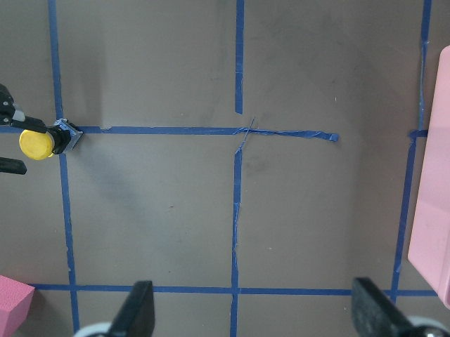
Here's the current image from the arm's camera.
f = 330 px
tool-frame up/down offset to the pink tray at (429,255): Down by 3.0 inches.
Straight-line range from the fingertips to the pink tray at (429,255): 13.9 inches.
